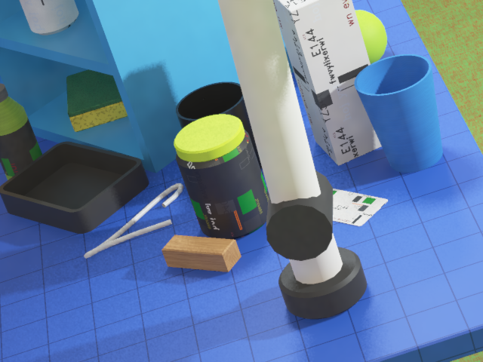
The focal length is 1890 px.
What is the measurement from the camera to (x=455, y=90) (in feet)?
11.874

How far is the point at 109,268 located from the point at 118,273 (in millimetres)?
19

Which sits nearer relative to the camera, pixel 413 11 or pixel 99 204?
pixel 99 204

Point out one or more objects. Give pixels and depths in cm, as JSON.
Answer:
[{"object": "block", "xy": [201, 253], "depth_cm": 209.1}, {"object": "jar", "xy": [222, 176], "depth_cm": 209.6}]

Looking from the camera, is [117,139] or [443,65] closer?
[117,139]

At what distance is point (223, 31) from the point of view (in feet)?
7.734

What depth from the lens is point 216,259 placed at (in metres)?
2.083

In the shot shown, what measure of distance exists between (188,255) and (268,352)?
210 mm

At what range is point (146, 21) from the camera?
227.1cm

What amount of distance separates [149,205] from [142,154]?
0.111 meters

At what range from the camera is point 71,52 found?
91.63 inches

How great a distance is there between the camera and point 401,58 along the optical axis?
2.160 m

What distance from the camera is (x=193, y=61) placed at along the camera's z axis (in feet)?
7.656

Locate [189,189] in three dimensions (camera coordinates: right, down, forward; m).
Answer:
(-0.058, 0.010, 2.127)

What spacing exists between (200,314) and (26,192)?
1.410ft

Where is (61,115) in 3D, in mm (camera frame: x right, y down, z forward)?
(-239, -87, 2505)

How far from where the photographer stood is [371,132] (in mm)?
2211

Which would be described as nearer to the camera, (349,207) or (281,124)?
(281,124)
